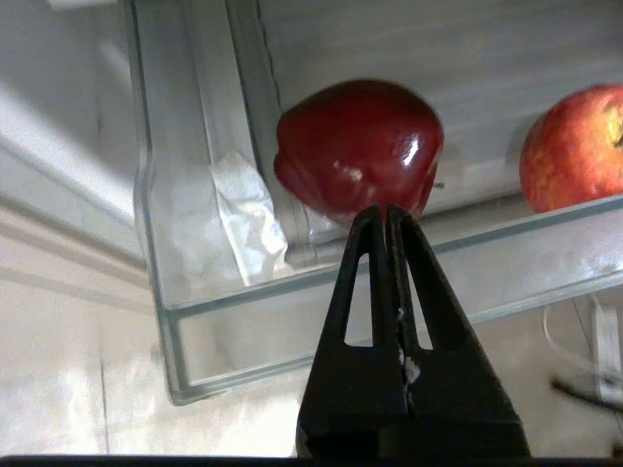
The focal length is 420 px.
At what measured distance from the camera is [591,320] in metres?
1.039

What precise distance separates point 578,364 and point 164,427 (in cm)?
102.4

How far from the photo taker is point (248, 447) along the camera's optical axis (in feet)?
3.313

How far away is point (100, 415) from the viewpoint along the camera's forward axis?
1.037 metres

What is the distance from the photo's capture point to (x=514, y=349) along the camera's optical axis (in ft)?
3.385

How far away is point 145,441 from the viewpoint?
1018 mm

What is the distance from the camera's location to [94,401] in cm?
104.7

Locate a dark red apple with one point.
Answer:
[358, 146]

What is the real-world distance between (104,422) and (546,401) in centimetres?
106.5

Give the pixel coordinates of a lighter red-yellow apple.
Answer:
(602, 146)

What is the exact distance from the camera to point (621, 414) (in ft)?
3.156

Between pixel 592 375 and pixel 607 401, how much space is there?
68 millimetres

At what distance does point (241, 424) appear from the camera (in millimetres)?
1026

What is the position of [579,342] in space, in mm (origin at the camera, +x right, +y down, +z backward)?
(679, 278, -1019)

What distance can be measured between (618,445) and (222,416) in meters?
0.951

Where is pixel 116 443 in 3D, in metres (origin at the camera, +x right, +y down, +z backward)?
(-0.454, 0.492, -1.017)
